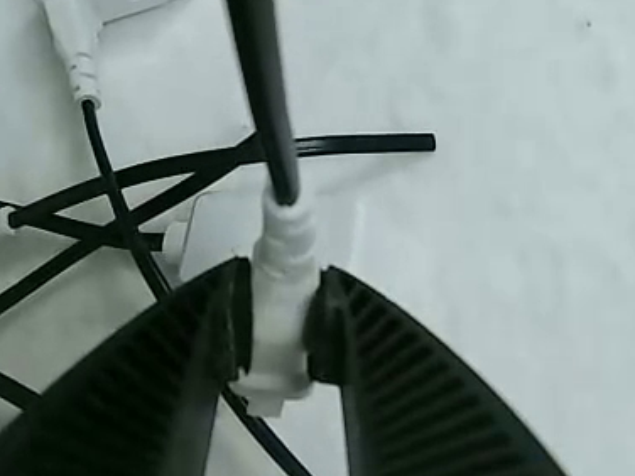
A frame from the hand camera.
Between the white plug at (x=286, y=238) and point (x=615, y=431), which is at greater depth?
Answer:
Point (x=615, y=431) is deeper.
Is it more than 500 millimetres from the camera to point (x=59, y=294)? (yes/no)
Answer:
no
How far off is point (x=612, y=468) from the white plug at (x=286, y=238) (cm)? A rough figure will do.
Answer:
Close to 11 centimetres.
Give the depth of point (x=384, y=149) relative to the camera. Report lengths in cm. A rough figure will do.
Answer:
Looks like 21 centimetres.
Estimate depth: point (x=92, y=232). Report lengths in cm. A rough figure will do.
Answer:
Its depth is about 22 centimetres.
